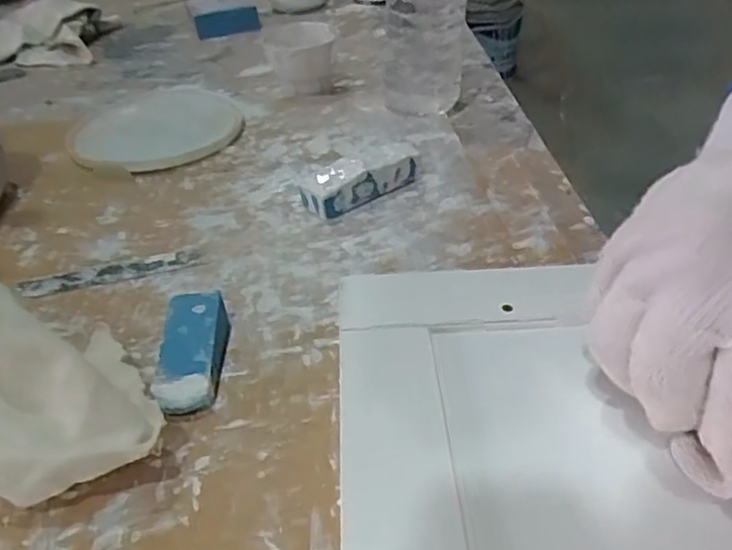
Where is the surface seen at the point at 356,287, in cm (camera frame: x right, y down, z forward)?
(-0.4, 0.6, 29.6)

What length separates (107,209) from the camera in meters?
0.398

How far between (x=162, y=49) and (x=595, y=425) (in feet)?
1.987

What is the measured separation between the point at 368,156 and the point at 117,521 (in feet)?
0.789

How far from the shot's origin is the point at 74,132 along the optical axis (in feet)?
1.615

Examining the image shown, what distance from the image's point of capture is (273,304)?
0.315 meters

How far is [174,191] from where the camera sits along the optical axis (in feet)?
1.345

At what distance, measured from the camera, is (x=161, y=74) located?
616 millimetres

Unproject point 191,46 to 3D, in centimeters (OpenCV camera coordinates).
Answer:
(-18.4, -24.1, 67.9)

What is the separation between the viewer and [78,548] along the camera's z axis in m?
0.218

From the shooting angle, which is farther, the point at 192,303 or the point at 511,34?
the point at 511,34

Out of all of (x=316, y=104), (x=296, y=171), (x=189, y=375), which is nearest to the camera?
(x=189, y=375)

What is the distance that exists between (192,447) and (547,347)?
14.9 cm

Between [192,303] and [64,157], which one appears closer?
[192,303]

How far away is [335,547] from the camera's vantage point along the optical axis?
0.212 m

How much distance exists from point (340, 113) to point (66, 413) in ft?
1.064

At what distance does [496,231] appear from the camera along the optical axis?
13.88 inches

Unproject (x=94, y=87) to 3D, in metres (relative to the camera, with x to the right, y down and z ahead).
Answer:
(-0.250, -0.173, 0.594)

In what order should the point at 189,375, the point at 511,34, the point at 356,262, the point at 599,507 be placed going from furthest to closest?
the point at 511,34, the point at 356,262, the point at 189,375, the point at 599,507

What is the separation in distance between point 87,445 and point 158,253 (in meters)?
0.156

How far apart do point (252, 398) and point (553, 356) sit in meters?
0.125

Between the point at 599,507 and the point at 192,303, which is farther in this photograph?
the point at 192,303

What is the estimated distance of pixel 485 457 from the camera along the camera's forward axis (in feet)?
0.739
